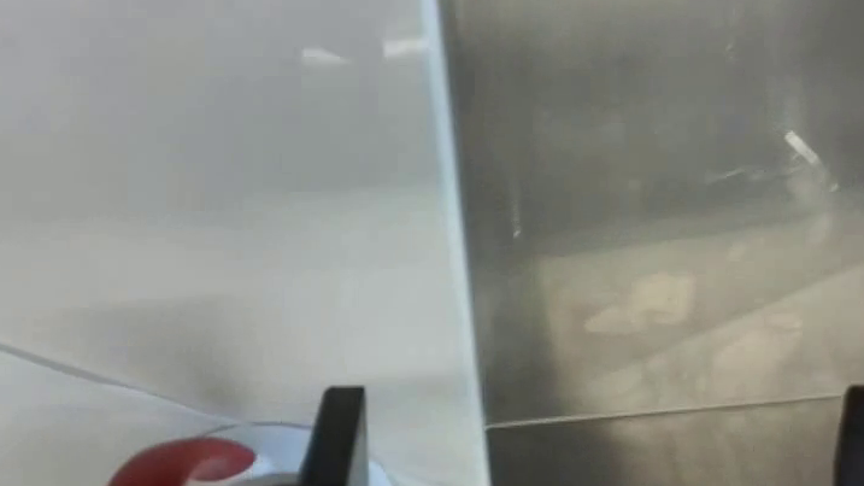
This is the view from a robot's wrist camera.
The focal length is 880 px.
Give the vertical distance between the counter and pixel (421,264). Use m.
Roughly 0.000 metres.
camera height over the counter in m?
Roughly 0.162 metres.
